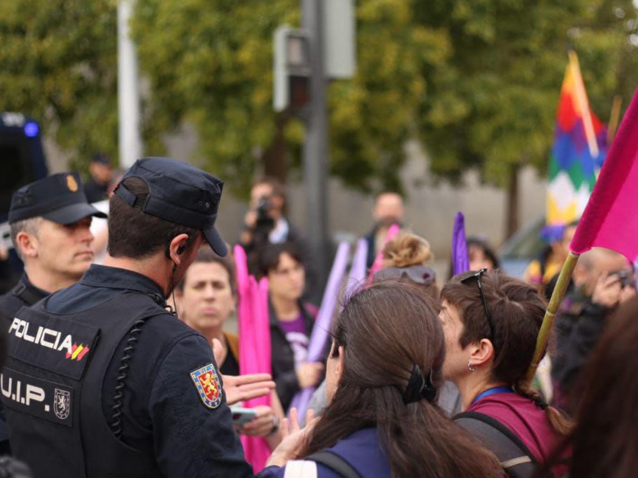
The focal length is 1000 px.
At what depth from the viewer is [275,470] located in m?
2.30

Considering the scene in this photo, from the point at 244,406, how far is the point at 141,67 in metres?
12.0

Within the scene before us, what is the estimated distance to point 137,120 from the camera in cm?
1344

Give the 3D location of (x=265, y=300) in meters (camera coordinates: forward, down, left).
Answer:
(4.33, 0.27, 0.23)

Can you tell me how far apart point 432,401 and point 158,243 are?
881 mm

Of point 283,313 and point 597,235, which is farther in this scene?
point 283,313

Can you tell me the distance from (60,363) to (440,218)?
26.1m

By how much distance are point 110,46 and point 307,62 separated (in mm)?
8293

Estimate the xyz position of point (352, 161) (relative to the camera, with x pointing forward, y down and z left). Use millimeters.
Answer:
(16479, -1275, -560)

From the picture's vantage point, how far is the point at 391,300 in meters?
2.39

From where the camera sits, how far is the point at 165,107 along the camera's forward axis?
1589 centimetres

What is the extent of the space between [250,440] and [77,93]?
12.8 m

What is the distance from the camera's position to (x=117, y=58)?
1586 centimetres

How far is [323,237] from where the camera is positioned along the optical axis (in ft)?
28.1

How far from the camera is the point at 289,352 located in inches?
204

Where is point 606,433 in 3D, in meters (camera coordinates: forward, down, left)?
(1.62, 0.32, -0.47)

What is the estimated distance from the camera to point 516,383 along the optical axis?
2.93 meters

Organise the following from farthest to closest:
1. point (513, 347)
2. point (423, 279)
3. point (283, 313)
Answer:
point (283, 313) → point (423, 279) → point (513, 347)

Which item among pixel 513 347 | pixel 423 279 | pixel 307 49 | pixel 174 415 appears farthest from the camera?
pixel 307 49

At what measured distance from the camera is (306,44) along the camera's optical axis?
8201 mm

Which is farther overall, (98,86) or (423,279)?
(98,86)

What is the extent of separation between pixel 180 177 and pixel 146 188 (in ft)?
0.32

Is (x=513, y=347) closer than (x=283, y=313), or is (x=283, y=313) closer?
(x=513, y=347)
